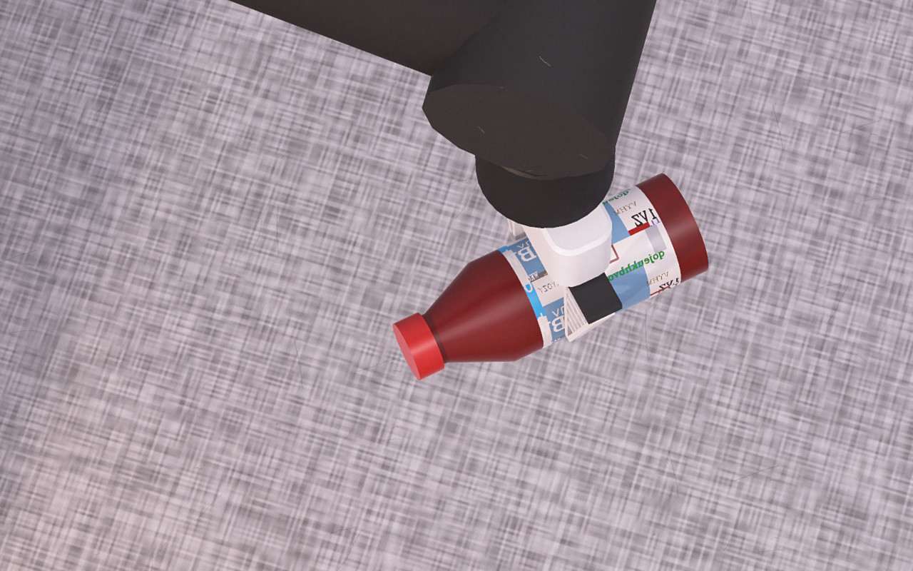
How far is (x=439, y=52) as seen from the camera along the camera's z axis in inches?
54.60

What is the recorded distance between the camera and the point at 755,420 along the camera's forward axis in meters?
2.498

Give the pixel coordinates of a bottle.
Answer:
[531, 305]

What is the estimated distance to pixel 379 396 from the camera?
2.507 metres

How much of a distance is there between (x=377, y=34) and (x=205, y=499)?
1.133 m

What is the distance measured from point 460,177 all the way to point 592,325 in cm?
100.9

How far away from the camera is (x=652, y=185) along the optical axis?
1.658 m

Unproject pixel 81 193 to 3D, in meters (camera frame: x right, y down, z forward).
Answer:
(-0.278, -0.069, 2.568)

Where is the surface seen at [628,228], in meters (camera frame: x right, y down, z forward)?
(0.082, -0.027, 1.644)

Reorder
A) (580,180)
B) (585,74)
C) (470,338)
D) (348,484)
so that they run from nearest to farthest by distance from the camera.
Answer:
(585,74) → (580,180) → (470,338) → (348,484)

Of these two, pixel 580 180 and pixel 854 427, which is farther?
pixel 854 427

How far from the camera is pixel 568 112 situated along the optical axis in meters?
1.370

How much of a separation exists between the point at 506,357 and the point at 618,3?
0.983 feet

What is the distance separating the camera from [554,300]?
64.41 inches

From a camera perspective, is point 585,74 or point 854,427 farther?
point 854,427

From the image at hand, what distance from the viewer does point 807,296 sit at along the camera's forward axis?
2533 millimetres

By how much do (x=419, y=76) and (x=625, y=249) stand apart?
38.40 inches

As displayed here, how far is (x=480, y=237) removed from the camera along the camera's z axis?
8.373 ft
